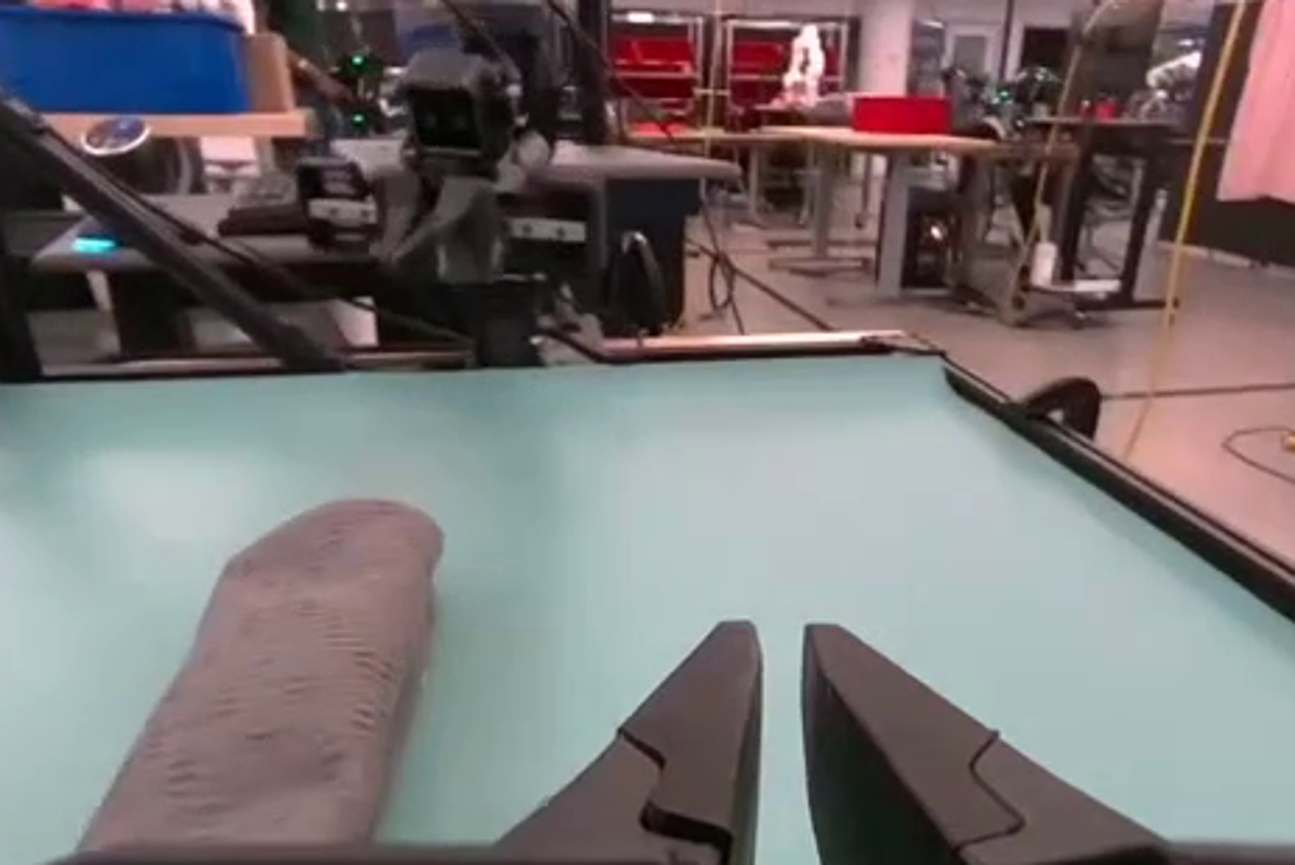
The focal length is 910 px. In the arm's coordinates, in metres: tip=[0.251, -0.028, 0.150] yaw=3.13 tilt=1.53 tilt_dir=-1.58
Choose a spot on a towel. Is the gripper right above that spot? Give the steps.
Towel: at (281, 687)
Going straight down, the gripper lands: below the image
Gap right in the image ≈ -0.141 m
Gap up in the image ≈ 0.151 m
Image right, in the arm's axes = (cos(yaw), sin(yaw)) = (cos(3.13), sin(3.13)) = (-1.000, 0.012)
Image up, in the arm's axes = (-sin(yaw), cos(yaw)) = (-0.012, -1.000)
Move = gap right · image right + gap up · image up = -0.141 · (-1.000, 0.012) + 0.151 · (-0.012, -1.000) = (0.139, -0.153) m
Target = tip + move = (0.251, -0.028) + (0.139, -0.153) = (0.390, -0.181) m
Distance to move = √(0.139² + (-0.153)²) = 0.207 m
Lined up (within 0.02 m)? 0.207 ≥ 0.02, so no
